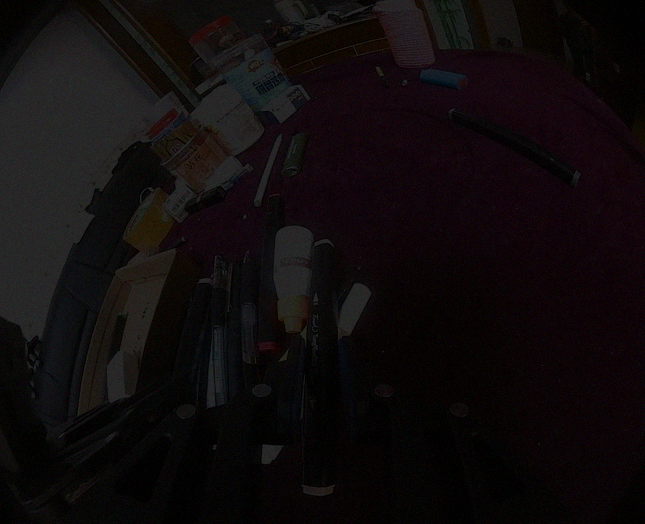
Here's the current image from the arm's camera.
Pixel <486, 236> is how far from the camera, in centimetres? It's about 13.2 centimetres away.
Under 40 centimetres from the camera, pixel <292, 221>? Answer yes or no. Yes
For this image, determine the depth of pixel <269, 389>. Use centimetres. Close to 7.9 centimetres.
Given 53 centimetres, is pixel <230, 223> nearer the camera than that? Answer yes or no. Yes
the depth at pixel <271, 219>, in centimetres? About 20.6 centimetres from the camera.
